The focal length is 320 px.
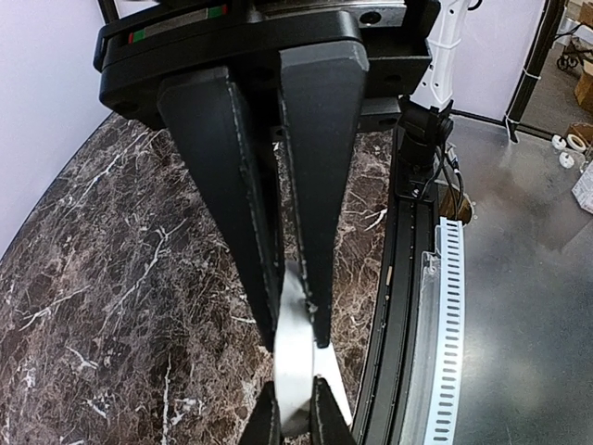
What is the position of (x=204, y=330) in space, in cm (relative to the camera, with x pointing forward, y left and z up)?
(39.0, 11.0, -13.9)

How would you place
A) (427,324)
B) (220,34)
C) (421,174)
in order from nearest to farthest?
(220,34) < (427,324) < (421,174)

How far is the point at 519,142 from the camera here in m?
0.583

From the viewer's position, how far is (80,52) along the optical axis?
0.601 m

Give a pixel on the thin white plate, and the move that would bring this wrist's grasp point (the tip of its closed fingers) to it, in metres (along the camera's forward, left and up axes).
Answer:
[295,375], offset (-0.017, 0.001, 0.015)

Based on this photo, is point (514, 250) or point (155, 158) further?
point (155, 158)

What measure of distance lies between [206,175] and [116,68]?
0.131ft

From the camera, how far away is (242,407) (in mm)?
330

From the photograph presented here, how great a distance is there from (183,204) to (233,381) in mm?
301

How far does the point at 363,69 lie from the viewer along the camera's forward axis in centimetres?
6.3

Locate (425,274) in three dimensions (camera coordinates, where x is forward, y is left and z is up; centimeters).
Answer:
(41.2, -19.1, -7.1)

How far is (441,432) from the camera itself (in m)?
0.288

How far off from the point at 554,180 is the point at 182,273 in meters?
0.744

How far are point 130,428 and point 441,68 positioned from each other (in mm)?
608

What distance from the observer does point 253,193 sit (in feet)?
0.246

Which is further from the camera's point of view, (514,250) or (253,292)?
(514,250)

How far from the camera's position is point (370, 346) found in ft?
1.204

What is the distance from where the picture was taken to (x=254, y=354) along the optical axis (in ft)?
1.211
